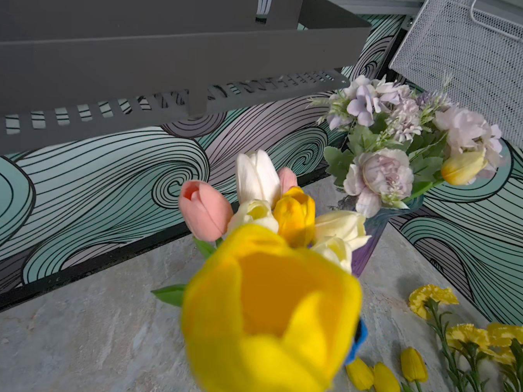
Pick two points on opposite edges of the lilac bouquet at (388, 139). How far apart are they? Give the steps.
Physical size ≈ 18.0 cm
Endpoints: (327, 161), (469, 110)
Size in the image = sqrt((469 - 327)^2 + (161 - 110)^2) = 151 px
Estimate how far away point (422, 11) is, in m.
0.434
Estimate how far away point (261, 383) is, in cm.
6.7
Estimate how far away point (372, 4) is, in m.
0.405
